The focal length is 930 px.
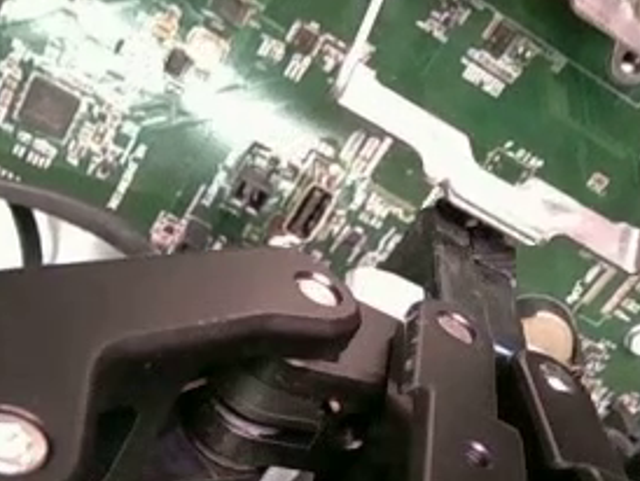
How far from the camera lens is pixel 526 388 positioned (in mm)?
124

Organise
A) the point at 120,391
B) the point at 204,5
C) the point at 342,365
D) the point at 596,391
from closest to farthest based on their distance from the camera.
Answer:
the point at 120,391 → the point at 342,365 → the point at 204,5 → the point at 596,391

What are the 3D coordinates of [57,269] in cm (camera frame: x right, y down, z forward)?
(-2.7, 0.3, 9.7)

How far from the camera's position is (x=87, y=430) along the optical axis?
78mm

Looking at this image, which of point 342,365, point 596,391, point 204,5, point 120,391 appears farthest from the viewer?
point 596,391

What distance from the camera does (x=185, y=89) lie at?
20.2cm

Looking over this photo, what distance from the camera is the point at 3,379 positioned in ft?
0.256

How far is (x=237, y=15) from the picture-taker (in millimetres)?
193

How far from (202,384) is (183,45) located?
0.340ft

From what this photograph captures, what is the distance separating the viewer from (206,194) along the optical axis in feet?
0.697

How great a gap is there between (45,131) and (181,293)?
0.116 m

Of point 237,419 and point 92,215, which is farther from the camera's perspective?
point 92,215

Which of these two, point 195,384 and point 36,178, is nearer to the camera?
point 195,384

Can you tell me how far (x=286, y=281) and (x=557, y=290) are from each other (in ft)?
0.389

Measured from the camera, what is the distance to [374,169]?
0.208 m

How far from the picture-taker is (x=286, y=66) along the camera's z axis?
199 millimetres

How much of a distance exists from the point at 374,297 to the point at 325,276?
0.019 meters

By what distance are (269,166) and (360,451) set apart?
103 millimetres

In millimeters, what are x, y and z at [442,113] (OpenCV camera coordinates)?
(27, -27, 201)

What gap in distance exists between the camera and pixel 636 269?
209mm

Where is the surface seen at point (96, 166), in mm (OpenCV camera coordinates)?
(-49, -16, 211)

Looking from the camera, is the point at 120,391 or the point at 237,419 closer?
the point at 120,391

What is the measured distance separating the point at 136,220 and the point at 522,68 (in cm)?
9.2
